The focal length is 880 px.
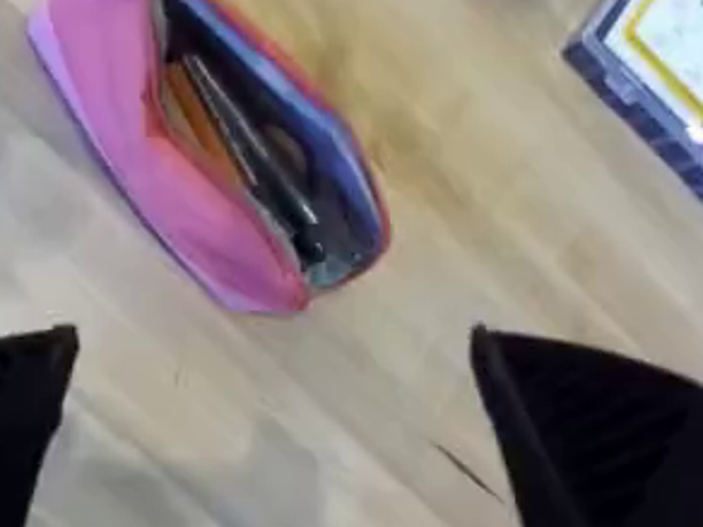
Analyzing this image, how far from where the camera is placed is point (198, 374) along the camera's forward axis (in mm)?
486

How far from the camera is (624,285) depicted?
62.0 centimetres

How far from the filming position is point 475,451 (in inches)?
21.82

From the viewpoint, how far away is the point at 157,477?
0.47 metres

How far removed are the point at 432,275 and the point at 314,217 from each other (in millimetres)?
112

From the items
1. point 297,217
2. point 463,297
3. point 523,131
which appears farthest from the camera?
point 523,131

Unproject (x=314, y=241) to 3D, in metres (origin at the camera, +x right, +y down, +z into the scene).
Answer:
(-0.021, -0.012, 0.487)

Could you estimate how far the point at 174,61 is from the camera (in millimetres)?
469

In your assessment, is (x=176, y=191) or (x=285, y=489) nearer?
(x=176, y=191)

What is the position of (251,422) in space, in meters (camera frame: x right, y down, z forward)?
(-0.057, 0.090, 0.496)

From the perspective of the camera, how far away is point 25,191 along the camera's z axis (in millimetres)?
458

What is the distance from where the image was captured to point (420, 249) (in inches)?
21.92

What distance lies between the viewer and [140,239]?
1.581 ft

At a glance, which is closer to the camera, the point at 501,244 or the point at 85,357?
the point at 85,357

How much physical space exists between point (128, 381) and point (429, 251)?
0.20m

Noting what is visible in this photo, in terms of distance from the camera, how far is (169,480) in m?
0.47

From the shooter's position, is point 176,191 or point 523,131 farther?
point 523,131

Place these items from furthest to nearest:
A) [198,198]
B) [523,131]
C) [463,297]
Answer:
1. [523,131]
2. [463,297]
3. [198,198]

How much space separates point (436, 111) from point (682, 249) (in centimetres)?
21.0

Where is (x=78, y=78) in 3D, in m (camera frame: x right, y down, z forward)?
(-0.142, -0.097, 0.448)

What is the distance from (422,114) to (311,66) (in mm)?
80

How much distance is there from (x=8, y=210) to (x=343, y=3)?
244 mm

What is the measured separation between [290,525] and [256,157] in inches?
8.20
